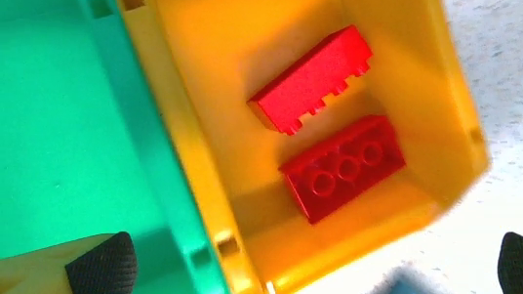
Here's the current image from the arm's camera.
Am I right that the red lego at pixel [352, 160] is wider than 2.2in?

nope

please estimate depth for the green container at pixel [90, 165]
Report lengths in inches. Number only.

7

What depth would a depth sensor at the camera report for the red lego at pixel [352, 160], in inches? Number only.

8

